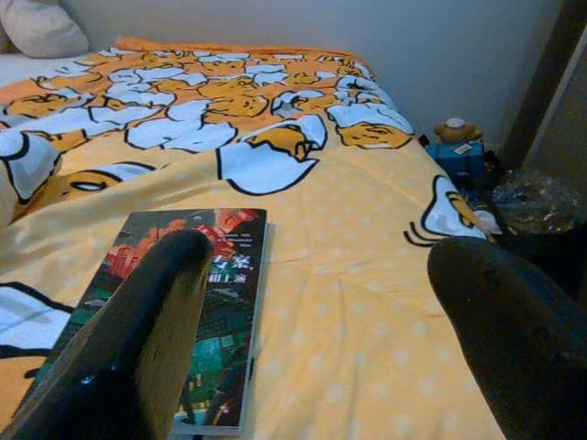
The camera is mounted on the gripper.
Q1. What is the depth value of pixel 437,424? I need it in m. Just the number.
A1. 0.23

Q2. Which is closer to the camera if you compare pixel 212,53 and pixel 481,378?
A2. pixel 481,378

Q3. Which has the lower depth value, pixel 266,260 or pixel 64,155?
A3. pixel 266,260

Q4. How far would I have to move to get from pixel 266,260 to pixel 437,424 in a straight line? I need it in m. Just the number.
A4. 0.18

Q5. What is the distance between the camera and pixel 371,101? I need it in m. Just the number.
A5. 0.77

